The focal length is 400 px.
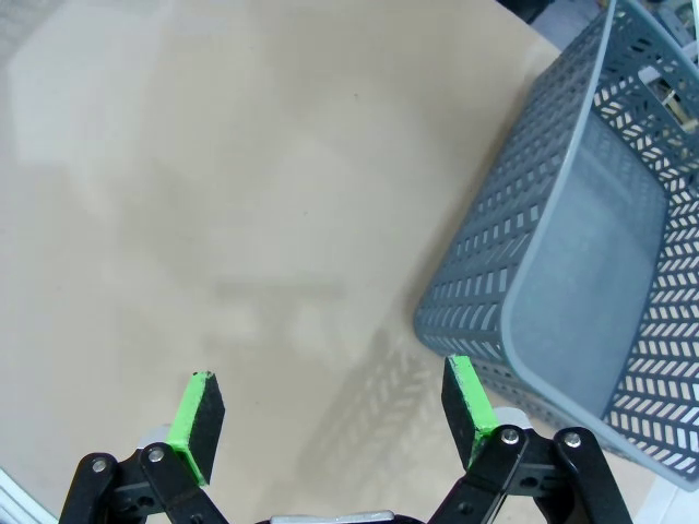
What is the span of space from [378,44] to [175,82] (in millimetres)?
159

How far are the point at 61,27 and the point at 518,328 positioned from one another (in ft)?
1.49

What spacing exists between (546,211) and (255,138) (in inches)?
7.47

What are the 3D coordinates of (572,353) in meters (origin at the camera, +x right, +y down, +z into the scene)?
(0.178, 0.065, 0.279)

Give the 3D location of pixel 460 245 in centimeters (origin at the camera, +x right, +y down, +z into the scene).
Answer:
(7.1, -1.8, 25.0)

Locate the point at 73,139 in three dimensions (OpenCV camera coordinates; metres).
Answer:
(-0.200, -0.096, 0.227)

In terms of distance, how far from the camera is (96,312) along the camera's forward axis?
220 millimetres

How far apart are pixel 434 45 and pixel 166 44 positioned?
21.6cm

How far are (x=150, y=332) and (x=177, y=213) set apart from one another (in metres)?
0.08

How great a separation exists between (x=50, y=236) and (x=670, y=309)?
0.50 meters

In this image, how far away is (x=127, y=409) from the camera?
0.714ft

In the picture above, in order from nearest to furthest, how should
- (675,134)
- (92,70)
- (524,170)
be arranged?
(524,170) → (92,70) → (675,134)

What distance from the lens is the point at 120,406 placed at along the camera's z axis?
0.22 meters

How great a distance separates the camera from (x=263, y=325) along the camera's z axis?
24.1cm

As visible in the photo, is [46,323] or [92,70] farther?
[92,70]

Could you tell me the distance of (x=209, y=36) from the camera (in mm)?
255

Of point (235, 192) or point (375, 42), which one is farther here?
point (375, 42)

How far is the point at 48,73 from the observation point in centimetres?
22.6

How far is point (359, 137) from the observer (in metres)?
0.27

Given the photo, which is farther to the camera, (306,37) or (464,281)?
(306,37)

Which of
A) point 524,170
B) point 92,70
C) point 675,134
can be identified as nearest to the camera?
point 524,170

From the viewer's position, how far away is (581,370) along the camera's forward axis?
280mm

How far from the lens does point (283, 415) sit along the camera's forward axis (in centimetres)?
23.7
